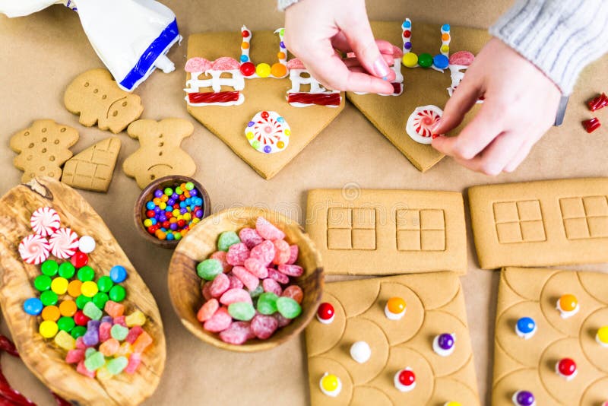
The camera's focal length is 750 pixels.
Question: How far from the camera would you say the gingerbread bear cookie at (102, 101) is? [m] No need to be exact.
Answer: 0.67 m.

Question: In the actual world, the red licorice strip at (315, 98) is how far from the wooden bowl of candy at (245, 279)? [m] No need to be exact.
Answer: 0.19 m.

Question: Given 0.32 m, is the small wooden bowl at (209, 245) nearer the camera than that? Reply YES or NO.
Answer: NO.

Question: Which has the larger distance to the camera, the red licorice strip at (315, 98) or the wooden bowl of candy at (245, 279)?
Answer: The red licorice strip.

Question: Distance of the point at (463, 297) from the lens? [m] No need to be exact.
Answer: 0.59 m.

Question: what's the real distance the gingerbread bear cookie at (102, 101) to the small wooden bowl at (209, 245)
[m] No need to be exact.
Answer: 0.19 m.

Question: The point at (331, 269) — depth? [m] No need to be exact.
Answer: 0.60 m.

